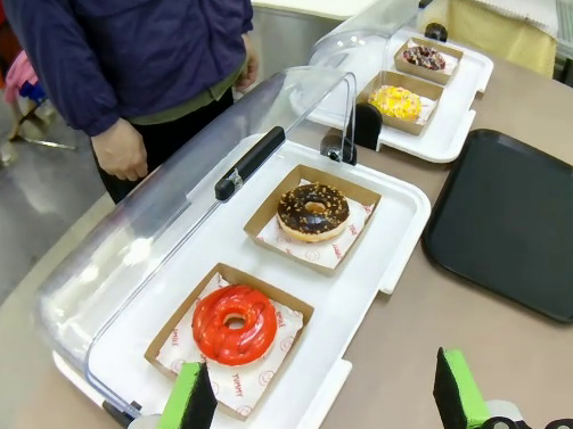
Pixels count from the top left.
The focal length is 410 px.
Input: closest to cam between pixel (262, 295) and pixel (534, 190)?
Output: Pixel (262, 295).
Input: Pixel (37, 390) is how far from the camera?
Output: 401 mm.
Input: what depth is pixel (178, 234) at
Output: 303 mm.
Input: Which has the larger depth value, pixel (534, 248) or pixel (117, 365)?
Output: Pixel (534, 248).
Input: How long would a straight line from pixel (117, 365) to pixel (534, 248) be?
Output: 574 mm.
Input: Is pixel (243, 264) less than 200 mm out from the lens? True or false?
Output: False.
